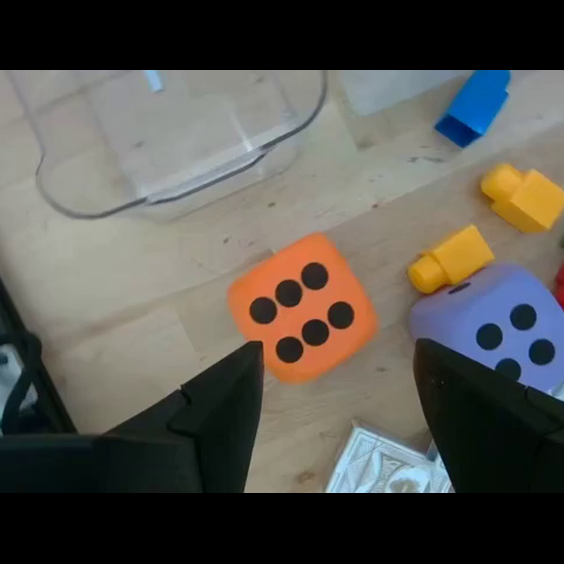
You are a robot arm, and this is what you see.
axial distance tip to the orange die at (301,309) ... 11.9 cm
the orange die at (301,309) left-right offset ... 1.1 cm to the left
